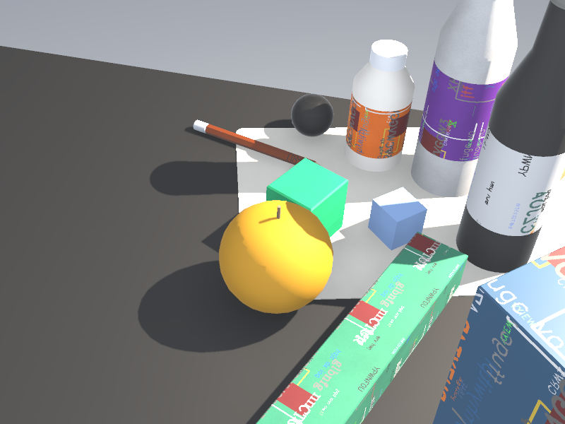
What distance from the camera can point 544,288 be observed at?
0.354 meters

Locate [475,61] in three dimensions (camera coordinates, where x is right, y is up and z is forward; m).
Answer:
(0.145, 0.113, 0.565)

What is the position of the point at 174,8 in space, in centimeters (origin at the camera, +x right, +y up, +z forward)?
(-37.8, 71.2, 263.8)

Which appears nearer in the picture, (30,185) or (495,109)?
(495,109)

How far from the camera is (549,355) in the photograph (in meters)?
0.325

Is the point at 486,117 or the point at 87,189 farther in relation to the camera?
the point at 87,189

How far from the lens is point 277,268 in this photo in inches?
19.60

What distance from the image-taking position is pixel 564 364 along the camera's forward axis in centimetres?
32.1

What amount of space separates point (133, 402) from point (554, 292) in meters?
0.276

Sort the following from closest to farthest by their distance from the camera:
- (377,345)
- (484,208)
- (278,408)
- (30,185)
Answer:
(278,408) < (377,345) < (484,208) < (30,185)

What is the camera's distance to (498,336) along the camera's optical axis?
1.154 ft

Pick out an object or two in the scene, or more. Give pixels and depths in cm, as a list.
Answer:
- bottle (380,109): 63.1 cm
- ball (312,115): 68.2 cm

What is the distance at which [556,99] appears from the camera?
1.607 ft

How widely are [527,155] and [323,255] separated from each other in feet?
0.511

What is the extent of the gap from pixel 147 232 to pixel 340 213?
156 mm

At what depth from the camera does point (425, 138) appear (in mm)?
634

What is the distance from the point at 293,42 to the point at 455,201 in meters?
1.935

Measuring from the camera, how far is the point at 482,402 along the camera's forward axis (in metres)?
0.381
